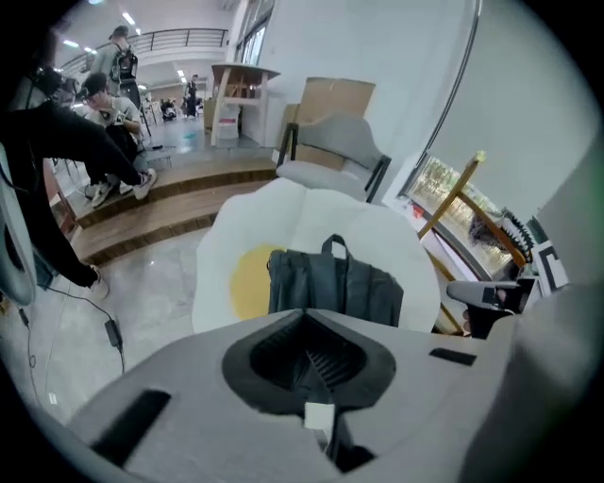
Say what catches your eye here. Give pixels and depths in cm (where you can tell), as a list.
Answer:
- grey chair (340, 152): 78.2 cm
- cushion (311, 212): 55.7 cm
- backpack (335, 288)

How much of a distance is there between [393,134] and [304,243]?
74.1cm

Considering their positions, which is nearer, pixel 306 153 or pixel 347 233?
pixel 347 233

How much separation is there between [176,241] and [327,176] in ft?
3.056

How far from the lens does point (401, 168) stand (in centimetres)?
60.8

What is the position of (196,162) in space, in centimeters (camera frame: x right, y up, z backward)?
(-92.6, 68.3, -99.7)

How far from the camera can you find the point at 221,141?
50.11 inches

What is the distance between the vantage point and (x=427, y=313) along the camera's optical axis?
0.327 m

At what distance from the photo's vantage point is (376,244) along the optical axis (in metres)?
0.462

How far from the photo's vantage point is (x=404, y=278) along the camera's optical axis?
0.391 metres

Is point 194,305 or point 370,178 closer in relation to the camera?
point 194,305

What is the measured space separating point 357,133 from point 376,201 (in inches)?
16.48

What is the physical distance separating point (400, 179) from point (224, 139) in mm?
1833

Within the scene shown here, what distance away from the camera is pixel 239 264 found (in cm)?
48.5

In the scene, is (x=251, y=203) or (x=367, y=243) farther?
(x=251, y=203)

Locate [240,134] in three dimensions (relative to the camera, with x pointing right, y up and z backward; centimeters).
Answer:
(-86.1, 147.7, -162.9)

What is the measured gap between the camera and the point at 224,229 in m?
0.526

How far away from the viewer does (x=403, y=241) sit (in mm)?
421
